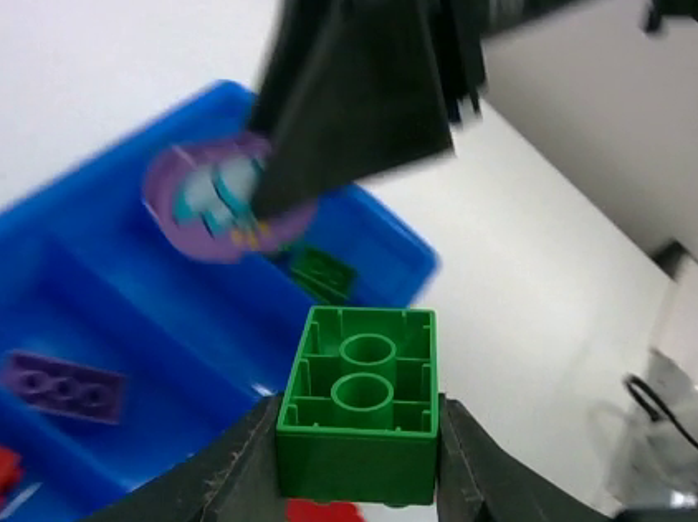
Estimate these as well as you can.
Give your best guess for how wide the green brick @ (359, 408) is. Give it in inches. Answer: 1.2 inches.
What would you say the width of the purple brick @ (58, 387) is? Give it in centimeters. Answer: 2.9 centimeters.
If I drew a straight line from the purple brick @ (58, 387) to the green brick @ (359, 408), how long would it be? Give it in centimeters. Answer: 28.8 centimeters.
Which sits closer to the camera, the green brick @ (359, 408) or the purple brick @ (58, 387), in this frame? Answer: The green brick.
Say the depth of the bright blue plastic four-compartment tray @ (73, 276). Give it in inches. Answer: 14.6 inches.
